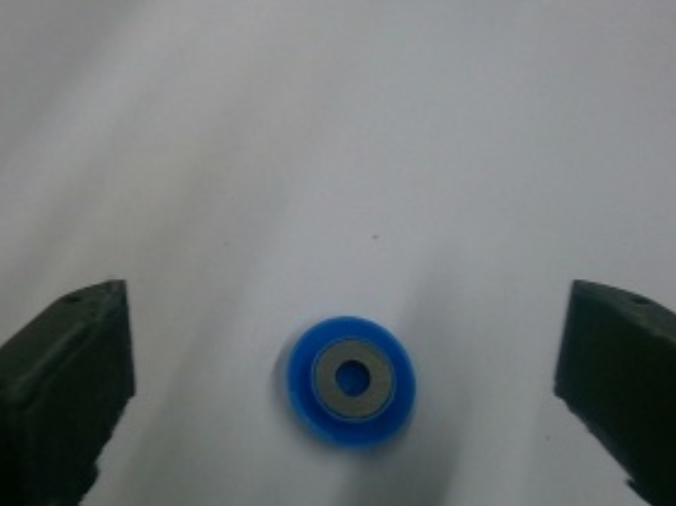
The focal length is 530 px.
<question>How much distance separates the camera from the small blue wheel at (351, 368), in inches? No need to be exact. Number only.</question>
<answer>5</answer>
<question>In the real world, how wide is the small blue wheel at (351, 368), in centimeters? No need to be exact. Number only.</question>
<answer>3</answer>
